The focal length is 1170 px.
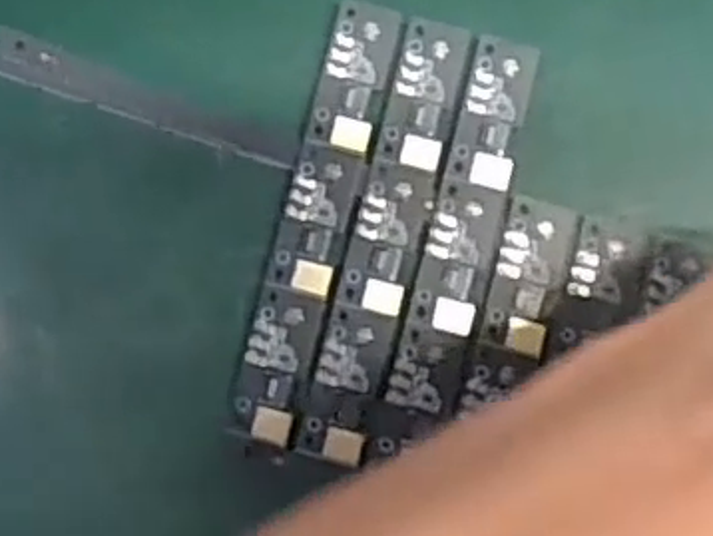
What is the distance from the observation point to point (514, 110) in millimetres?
200

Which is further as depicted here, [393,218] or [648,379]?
[393,218]

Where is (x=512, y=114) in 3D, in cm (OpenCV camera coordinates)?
(2.6, -2.6, 20.0)

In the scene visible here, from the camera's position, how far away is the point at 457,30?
7.92 inches

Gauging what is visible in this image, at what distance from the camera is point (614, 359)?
0.446 ft

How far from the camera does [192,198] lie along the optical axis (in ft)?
0.653

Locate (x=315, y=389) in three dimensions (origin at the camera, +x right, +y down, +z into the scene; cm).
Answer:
(-0.7, 2.0, 19.5)

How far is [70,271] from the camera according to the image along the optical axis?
0.654ft

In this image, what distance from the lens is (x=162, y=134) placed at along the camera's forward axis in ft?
0.656

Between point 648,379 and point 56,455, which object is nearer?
point 648,379

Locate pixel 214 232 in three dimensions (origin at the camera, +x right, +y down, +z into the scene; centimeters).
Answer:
(-2.4, -0.6, 19.8)

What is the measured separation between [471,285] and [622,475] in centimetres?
8.5

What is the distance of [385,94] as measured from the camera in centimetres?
19.9

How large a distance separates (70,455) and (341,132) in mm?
72

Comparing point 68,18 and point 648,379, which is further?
point 68,18

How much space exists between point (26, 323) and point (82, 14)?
0.181 feet

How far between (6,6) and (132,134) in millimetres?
33

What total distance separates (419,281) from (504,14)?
4.9 centimetres

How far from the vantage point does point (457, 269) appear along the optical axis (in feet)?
0.649

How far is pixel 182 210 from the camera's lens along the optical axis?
0.199 metres
